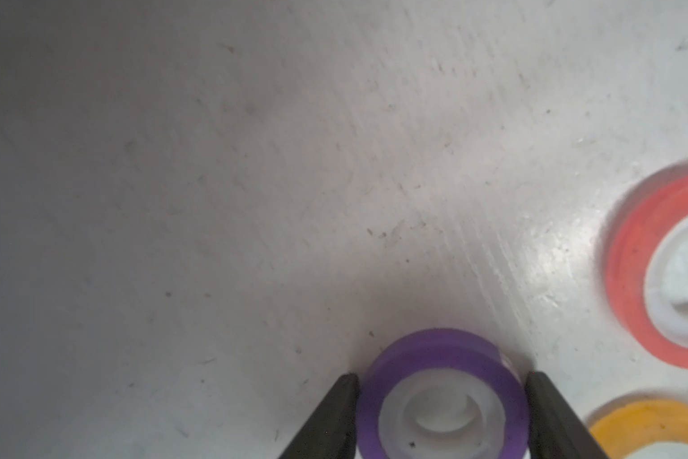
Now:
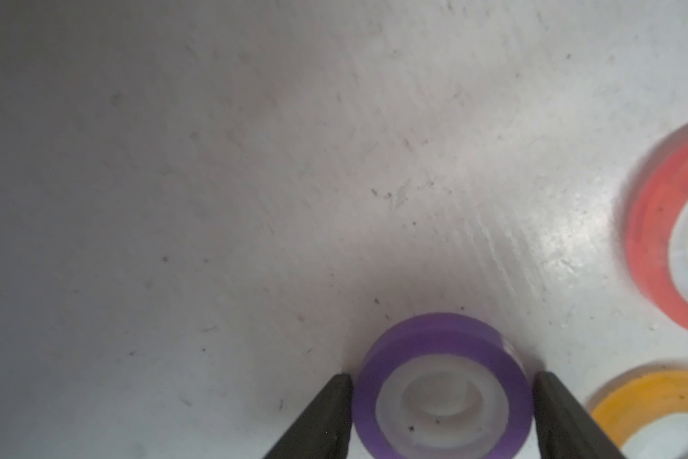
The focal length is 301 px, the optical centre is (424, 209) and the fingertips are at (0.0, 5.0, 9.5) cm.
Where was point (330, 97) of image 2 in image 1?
[330, 146]
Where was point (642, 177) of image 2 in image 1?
[618, 220]
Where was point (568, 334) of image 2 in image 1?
[554, 365]
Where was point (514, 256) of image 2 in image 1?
[502, 291]
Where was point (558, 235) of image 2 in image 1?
[543, 272]
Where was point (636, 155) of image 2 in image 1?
[612, 199]
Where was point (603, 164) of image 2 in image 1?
[582, 207]
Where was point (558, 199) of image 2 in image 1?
[542, 238]
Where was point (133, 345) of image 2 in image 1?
[133, 376]
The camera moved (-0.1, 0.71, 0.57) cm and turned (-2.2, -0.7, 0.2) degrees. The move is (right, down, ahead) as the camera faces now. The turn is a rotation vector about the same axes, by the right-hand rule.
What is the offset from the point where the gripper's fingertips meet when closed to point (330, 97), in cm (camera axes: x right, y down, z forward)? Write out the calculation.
Same point in image 1: (330, 146)
Lens distortion: small
With the camera's turn undone = (330, 146) rotated by (2.2, 0.7, -0.2) degrees = (333, 134)
Shift in y = 134 - 97 = 37 px
Pixels from centre = 134 - 209 = -75 px
Depth = (focal length * move down - pixels from centre * move ahead) / shift = (301 * 0.71 - (-75) * 0.57) / 37 = (213.71 - (-42.75)) / 37 = 256.46 / 37 = 6.9 cm
Right of the camera: about -2.2 cm
Down from the camera: about -2.4 cm
From the fingertips = (right, down, depth) - fingertips = (-2.2, -2.4, 6.9) - (0.0, 5.0, 9.5) = (-2.2, -7.4, -2.6) cm
Would the fingertips close on that exact spot? no
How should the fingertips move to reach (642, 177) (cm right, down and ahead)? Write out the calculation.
Same point in image 1: (618, 220)
Lens distortion: small, but non-square pixels can throw off triangulation
Estimated depth: about 7.8 cm
Right of the camera = (x - centre x) * depth / focal length = (642 - 424) * 7.8 / 301 = 5.6 cm
Down from the camera = (y - centre y) * depth / focal length = (177 - 209) * 7.8 / 301 = -0.8 cm
From the fingertips = (right, down, depth) - fingertips = (5.6, -0.8, 7.8) - (0.0, 5.0, 9.5) = (5.6, -5.8, -1.7) cm
Would the fingertips close on that exact spot? no
